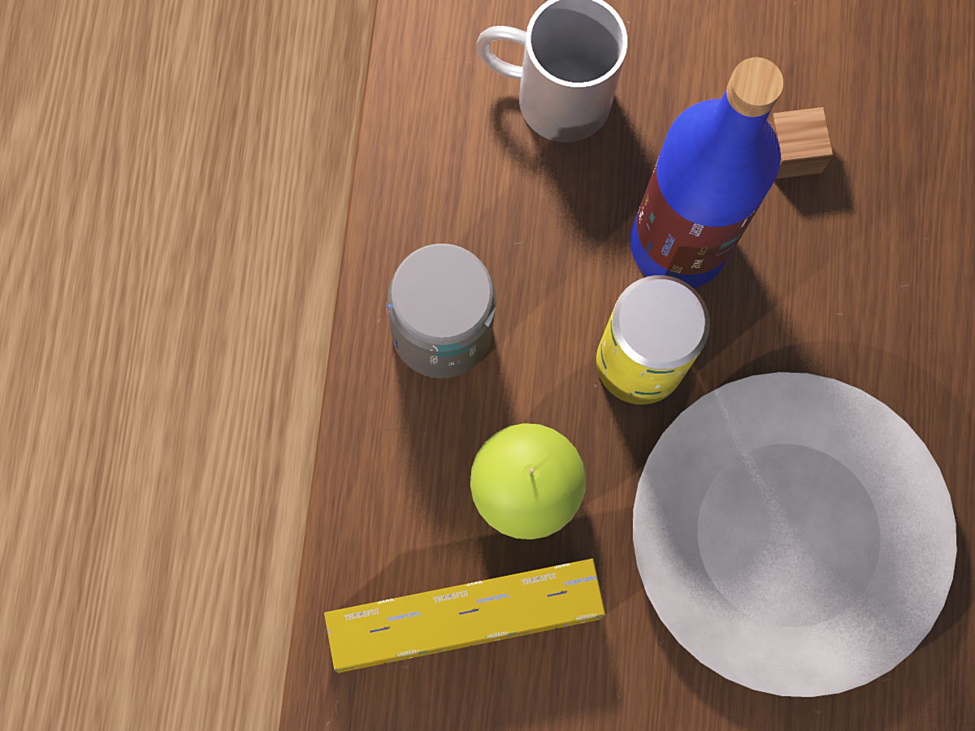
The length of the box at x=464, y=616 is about 18.9 centimeters.
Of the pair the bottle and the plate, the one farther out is the plate.
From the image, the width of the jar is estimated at 7.2 centimeters.
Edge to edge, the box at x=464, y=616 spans 4.1 centimeters.
